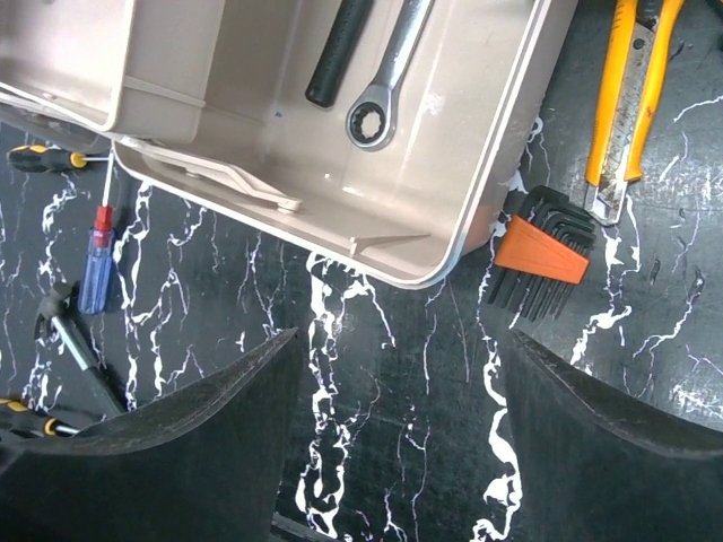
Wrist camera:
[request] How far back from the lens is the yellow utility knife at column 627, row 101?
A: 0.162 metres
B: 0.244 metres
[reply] B
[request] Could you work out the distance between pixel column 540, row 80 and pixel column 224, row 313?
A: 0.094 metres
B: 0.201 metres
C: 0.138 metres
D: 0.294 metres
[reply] D
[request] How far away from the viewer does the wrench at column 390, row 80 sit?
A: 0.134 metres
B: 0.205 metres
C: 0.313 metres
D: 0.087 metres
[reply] C
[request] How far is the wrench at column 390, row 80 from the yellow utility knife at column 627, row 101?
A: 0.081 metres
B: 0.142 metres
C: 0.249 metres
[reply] B
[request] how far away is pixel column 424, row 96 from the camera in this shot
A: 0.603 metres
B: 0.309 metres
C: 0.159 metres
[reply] B
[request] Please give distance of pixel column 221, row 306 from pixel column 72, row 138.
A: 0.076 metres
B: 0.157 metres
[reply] B
